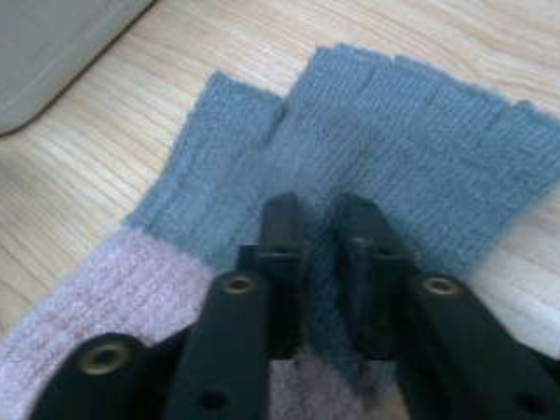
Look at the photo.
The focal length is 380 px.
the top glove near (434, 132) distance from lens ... 0.118 meters.
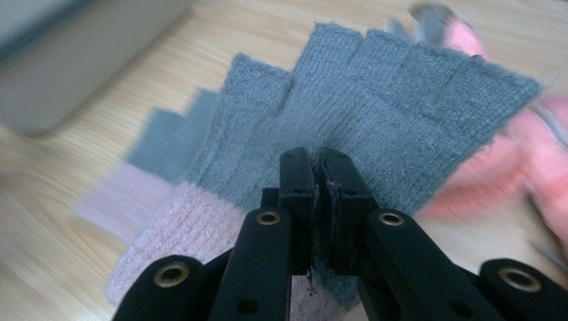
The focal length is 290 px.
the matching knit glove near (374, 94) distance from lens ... 0.123 meters.
